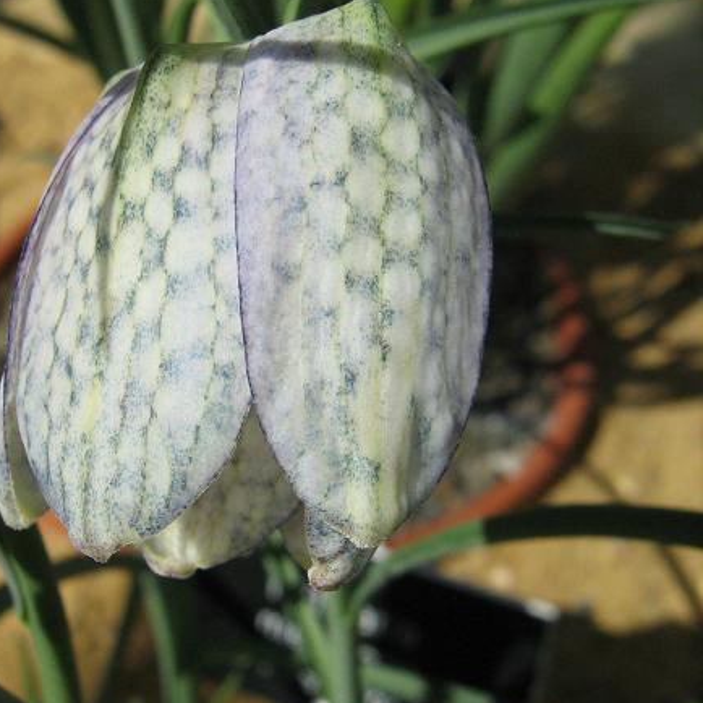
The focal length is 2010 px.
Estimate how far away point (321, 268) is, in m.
0.158
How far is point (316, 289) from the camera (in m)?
0.158
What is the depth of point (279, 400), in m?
0.157
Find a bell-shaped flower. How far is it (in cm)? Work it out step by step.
Position in the image: (250, 302)
Opposite edges: (109, 554), (391, 29)
Size in pixels = sqrt((391 - 109)^2 + (554 - 29)^2) = 596 px
Real size: about 4.8 cm
Distance = focal length * real size / size in pixels = 2010 * 4.8 / 596 = 16.2 cm
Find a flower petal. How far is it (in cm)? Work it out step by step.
Position in the image: (358, 268)
Opposite edges: (339, 10), (373, 545)
Size in pixels = sqrt((373 - 339)^2 + (545 - 10)^2) = 536 px
Real size: about 4.2 cm
Distance = focal length * real size / size in pixels = 2010 * 4.2 / 536 = 15.8 cm
